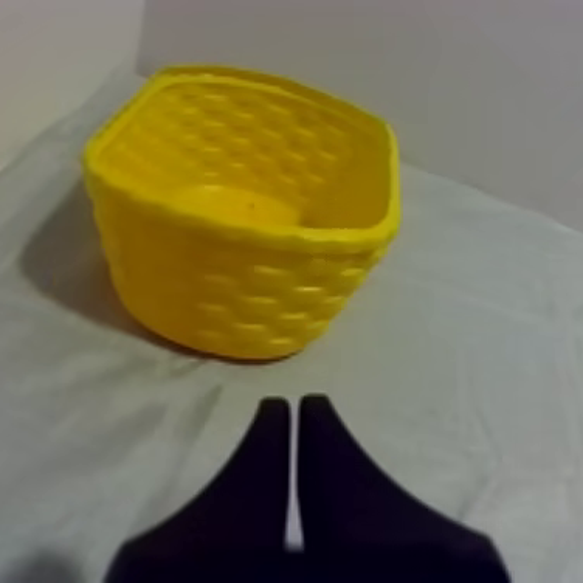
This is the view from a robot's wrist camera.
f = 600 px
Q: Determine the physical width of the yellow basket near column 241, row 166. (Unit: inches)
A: approx. 7.0 in
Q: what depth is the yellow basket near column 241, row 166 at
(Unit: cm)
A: approx. 52.3 cm
